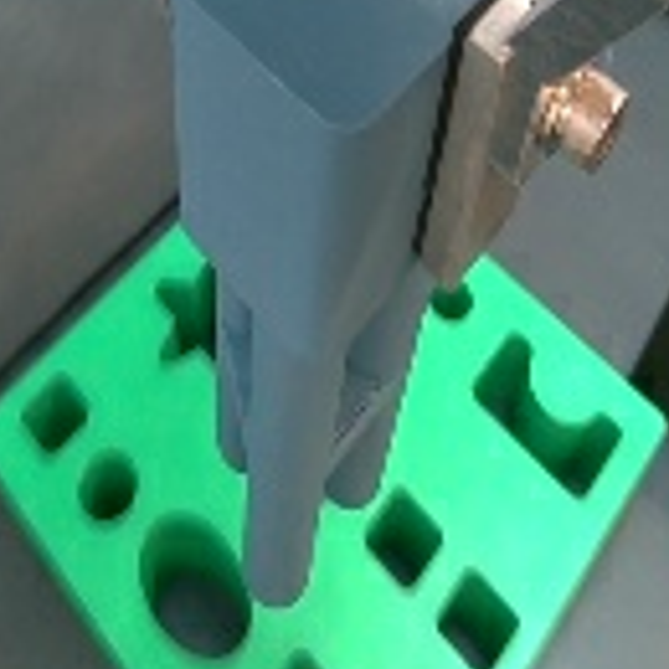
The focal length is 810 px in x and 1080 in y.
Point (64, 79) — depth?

It's roughly 42.8 centimetres from the lens.

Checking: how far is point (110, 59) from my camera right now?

I'd say 44.9 centimetres.

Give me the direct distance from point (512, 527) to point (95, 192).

Around 26.5 centimetres, point to point.

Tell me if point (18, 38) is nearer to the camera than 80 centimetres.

yes

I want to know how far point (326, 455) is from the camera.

Looks like 18.1 centimetres.

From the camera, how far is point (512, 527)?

Approximately 36.3 centimetres.

